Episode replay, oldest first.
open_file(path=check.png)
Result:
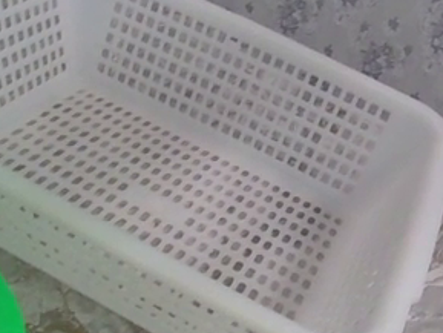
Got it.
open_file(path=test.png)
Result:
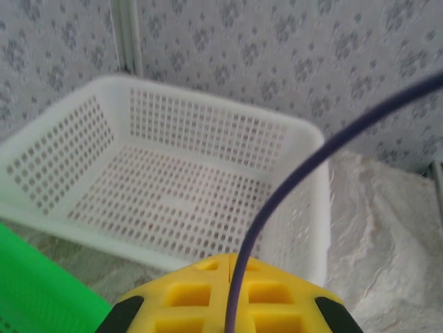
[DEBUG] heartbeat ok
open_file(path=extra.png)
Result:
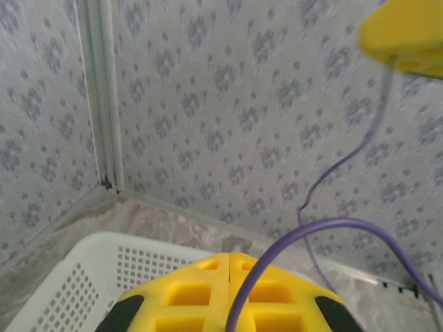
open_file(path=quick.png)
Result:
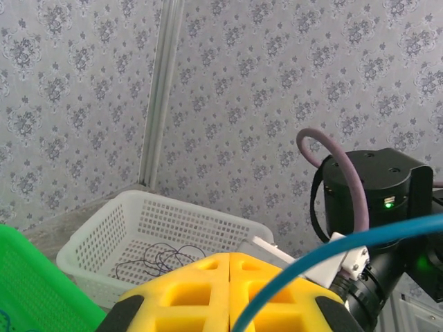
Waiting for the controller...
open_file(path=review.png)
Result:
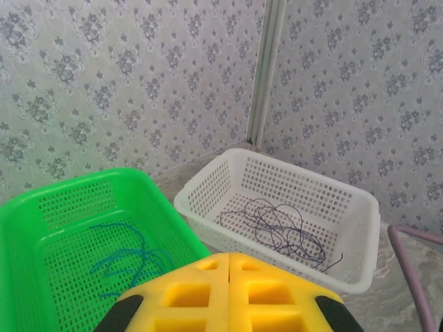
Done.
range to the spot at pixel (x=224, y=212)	623 mm.
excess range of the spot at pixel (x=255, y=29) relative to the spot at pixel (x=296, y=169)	138 mm.
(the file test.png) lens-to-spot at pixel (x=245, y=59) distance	579 mm.
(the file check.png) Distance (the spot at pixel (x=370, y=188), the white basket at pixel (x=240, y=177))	105 mm.
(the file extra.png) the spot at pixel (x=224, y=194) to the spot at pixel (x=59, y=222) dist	337 mm.
